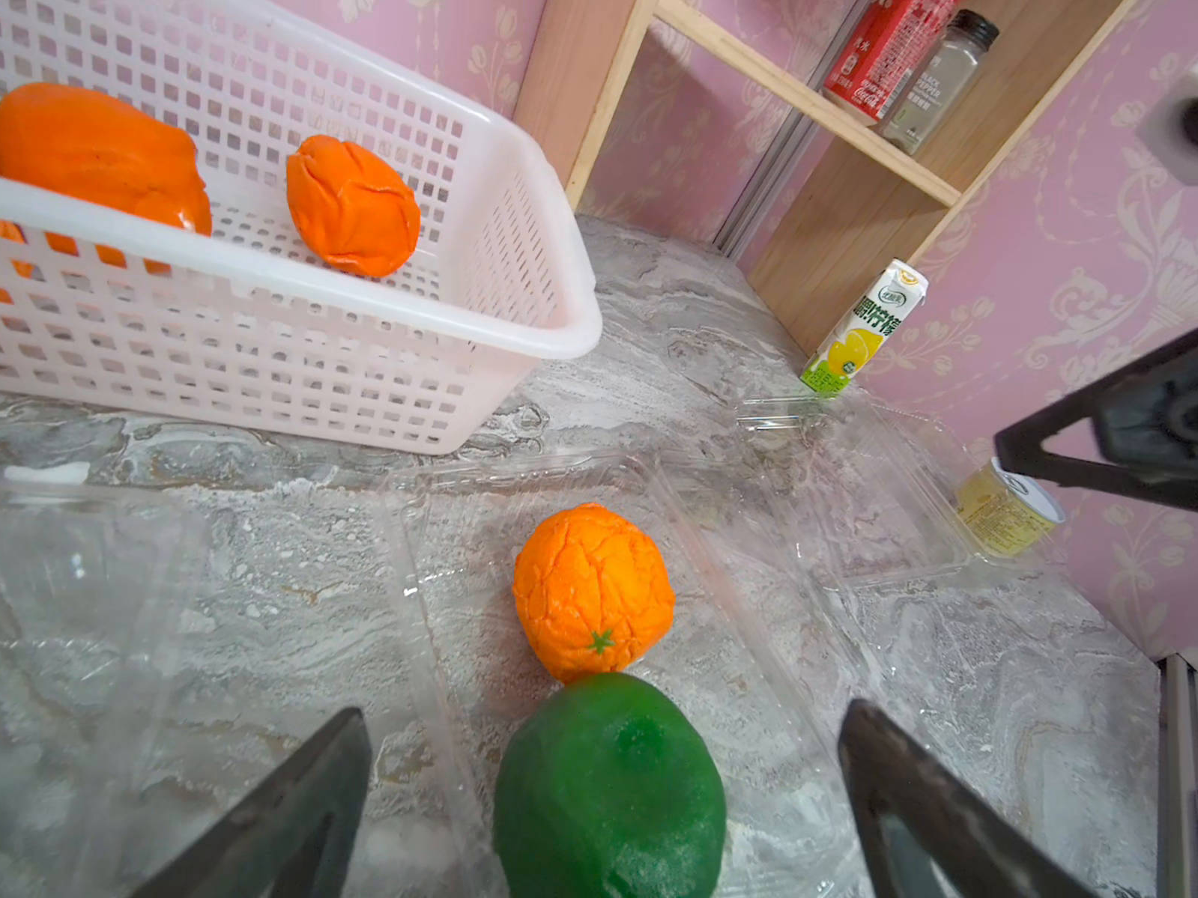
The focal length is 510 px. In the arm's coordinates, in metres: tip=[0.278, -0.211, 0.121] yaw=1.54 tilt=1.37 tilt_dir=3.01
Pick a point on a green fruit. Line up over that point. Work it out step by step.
Green fruit: pixel (610, 809)
Going straight down, the gripper lands at: (450, 875)
Error right in the image ~ 0.029 m
Error up in the image ~ 0.006 m
Image right, in the arm's axes = (cos(yaw), sin(yaw)) = (cos(1.54), sin(1.54)) = (0.031, 1.000)
Image up, in the arm's axes = (-sin(yaw), cos(yaw)) = (-1.000, 0.031)
Move = error right * image right + error up * image up = 0.029 * (0.031, 1.000) + 0.006 * (-1.000, 0.031) = (-0.005, 0.029) m
Goal = tip + move = (0.278, -0.211) + (-0.005, 0.029) = (0.273, -0.182) m
Length of the move = sqrt((-0.005)**2 + 0.029**2) = 0.029 m
Lined up already (within 0.02 m)? 0.029 >= 0.02, so no
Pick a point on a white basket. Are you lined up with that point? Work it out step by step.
White basket: pixel (231, 331)
Going straight down, the gripper lands at: (450, 875)
Error right in the image ~ -0.124 m
Error up in the image ~ 0.117 m
Image right, in the arm's axes = (cos(yaw), sin(yaw)) = (cos(1.54), sin(1.54)) = (0.031, 1.000)
Image up, in the arm's axes = (-sin(yaw), cos(yaw)) = (-1.000, 0.031)
Move = error right * image right + error up * image up = -0.124 * (0.031, 1.000) + 0.117 * (-1.000, 0.031) = (-0.121, -0.120) m
Goal = tip + move = (0.278, -0.211) + (-0.121, -0.120) = (0.157, -0.331) m
Length of the move = sqrt((-0.121)**2 + (-0.120)**2) = 0.170 m
Lined up (within 0.02 m)? 0.170 >= 0.02, so no
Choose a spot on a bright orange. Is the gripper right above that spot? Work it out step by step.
Bright orange: pixel (590, 574)
Going straight down, the gripper lands at: (450, 875)
Error right in the image ~ 0.020 m
Error up in the image ~ 0.076 m
Image right, in the arm's axes = (cos(yaw), sin(yaw)) = (cos(1.54), sin(1.54)) = (0.031, 1.000)
Image up, in the arm's axes = (-sin(yaw), cos(yaw)) = (-1.000, 0.031)
Move = error right * image right + error up * image up = 0.020 * (0.031, 1.000) + 0.076 * (-1.000, 0.031) = (-0.075, 0.022) m
Goal = tip + move = (0.278, -0.211) + (-0.075, 0.022) = (0.203, -0.189) m
Length of the move = sqrt((-0.075)**2 + 0.022**2) = 0.078 m
Lined up (within 0.02 m)? 0.078 >= 0.02, so no
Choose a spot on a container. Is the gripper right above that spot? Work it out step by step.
Container: pixel (475, 509)
Going straight down, the gripper lands at: (450, 875)
Error right in the image ~ -0.020 m (as if seen from straight overhead; perspective puts the point's pixel right of the landing spot)
Error up in the image ~ 0.137 m
Image right, in the arm's axes = (cos(yaw), sin(yaw)) = (cos(1.54), sin(1.54)) = (0.031, 1.000)
Image up, in the arm's axes = (-sin(yaw), cos(yaw)) = (-1.000, 0.031)
Move = error right * image right + error up * image up = -0.020 * (0.031, 1.000) + 0.137 * (-1.000, 0.031) = (-0.138, -0.016) m
Goal = tip + move = (0.278, -0.211) + (-0.138, -0.016) = (0.140, -0.227) m
Length of the move = sqrt((-0.138)**2 + (-0.016)**2) = 0.139 m
Lined up (within 0.02 m)? 0.139 >= 0.02, so no
